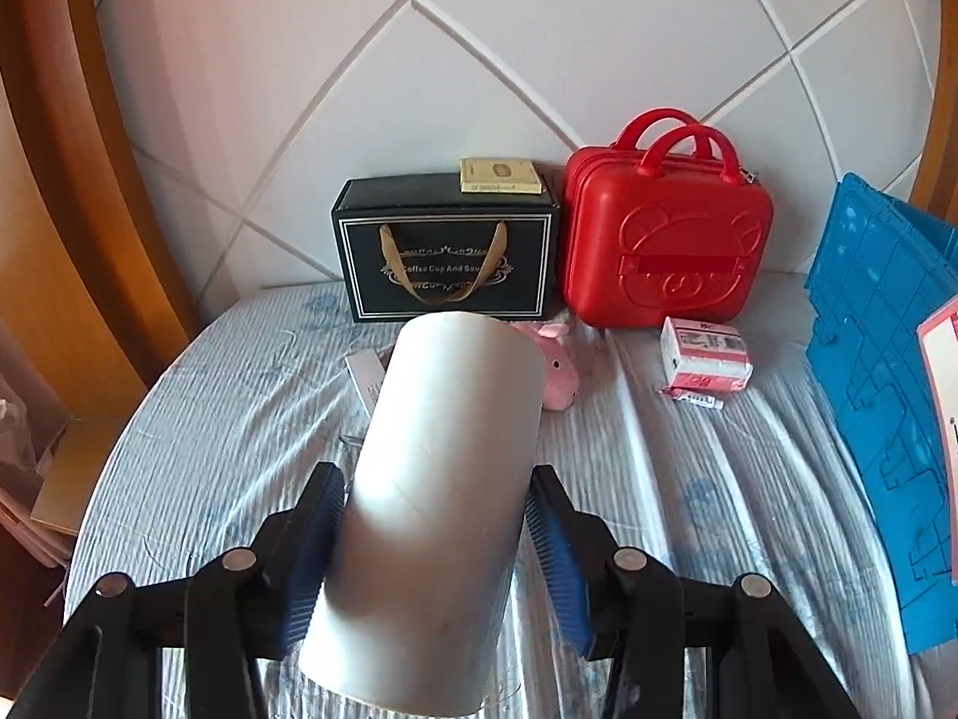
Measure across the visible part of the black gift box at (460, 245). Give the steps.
Real size ≈ 27.2 cm
Edge pixels: (338, 247), (555, 245)
Apparent size = √((555 − 338)² + (247 − 245)²) = 217 px
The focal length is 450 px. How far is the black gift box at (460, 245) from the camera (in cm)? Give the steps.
Distance from the camera = focal length × real size ÷ apparent size = 450 × 27.2 ÷ 217 = 56.4 cm
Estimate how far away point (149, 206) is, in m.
0.562
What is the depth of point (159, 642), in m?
0.059
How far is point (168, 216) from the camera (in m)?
0.629
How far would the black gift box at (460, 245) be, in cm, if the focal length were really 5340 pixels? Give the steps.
Distance from the camera = focal length × real size ÷ apparent size = 5340 × 27.2 ÷ 217 = 669.3 cm
